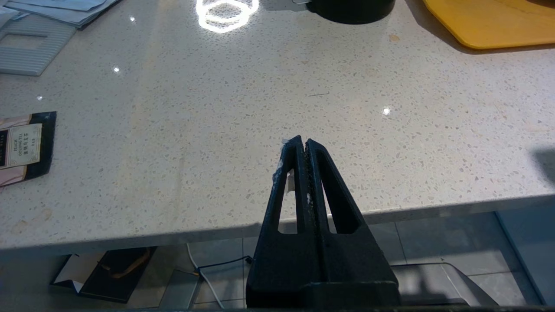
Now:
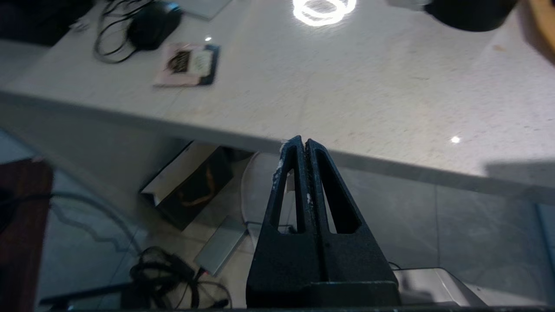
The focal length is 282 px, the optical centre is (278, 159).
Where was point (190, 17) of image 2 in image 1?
[7, 78]
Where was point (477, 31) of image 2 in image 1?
[368, 23]
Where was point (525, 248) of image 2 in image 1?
hidden
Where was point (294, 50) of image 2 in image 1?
[159, 93]
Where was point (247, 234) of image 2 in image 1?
[202, 281]
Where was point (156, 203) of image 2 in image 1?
[78, 289]
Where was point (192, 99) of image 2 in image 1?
[18, 205]
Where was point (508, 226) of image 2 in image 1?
hidden
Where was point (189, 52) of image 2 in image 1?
[6, 132]
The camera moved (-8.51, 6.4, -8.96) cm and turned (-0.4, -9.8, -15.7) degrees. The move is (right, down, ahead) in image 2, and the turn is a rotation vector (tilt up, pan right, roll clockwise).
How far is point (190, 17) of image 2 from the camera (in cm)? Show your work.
Same point in image 1: (7, 78)
Lens distortion: small
Without the rotation = (7, 78) rotated by (0.4, 9.8, 15.7) degrees = (113, 30)
Shift in x = 113 - 190 = -77 px
Pixels from centre = 113 - 278 = -165 px
Depth = (focal length * move right - pixels from centre * move ahead) / shift = (282 * (-8.51) - (-165) * (-8.96)) / (-77) = (-2399.82 - 1478.4) / (-77) = -3878.22 / (-77) = 50.4 cm
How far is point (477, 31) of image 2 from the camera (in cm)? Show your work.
Same point in image 1: (368, 23)
Lens distortion: small
Without the rotation = (368, 23) rotated by (0.4, 9.8, 15.7) degrees = (463, 48)
Shift in y = 48 - 31 = 17 px
Pixels from centre = 48 - 159 = -111 px
Depth = (focal length * move down - pixels from centre * move ahead) / shift = (282 * 6.4 - (-111) * (-8.96)) / 17 = (1804.8 - 994.56) / 17 = 810.24 / 17 = 47.7 cm
